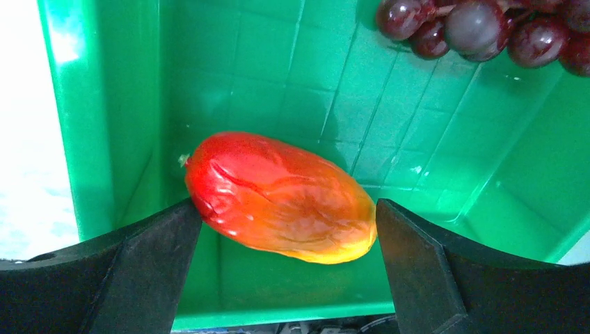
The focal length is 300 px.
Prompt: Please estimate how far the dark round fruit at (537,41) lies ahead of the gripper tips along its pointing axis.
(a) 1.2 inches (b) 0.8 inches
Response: a

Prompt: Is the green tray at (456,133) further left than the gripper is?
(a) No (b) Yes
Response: a

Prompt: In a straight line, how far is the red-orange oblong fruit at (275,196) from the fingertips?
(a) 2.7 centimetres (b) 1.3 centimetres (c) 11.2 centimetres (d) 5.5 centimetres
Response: a

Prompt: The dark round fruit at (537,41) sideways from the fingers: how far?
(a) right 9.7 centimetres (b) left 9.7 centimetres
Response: a

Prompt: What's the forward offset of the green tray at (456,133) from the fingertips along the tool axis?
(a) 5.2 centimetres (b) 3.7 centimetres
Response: a

